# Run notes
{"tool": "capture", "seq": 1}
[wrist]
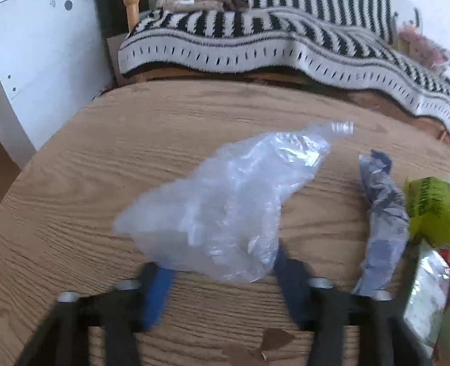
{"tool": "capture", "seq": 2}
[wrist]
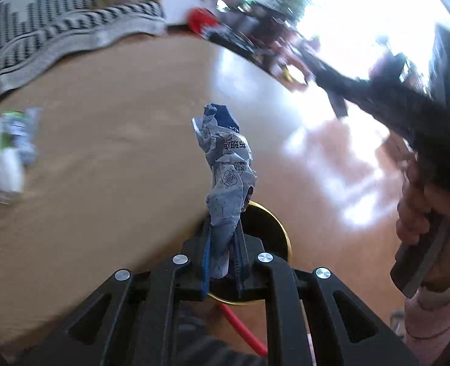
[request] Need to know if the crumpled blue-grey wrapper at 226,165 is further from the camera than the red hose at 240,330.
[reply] no
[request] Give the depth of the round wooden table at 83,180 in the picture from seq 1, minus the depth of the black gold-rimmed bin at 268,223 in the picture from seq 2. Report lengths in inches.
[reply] -12.4
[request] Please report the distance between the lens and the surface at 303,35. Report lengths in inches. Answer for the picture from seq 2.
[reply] 51.0
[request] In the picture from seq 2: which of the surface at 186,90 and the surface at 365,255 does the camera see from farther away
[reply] surface at 365,255
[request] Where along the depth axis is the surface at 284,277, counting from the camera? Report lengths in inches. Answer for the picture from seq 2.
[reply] 2.6
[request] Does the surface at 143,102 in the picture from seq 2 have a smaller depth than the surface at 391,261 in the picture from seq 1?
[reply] no
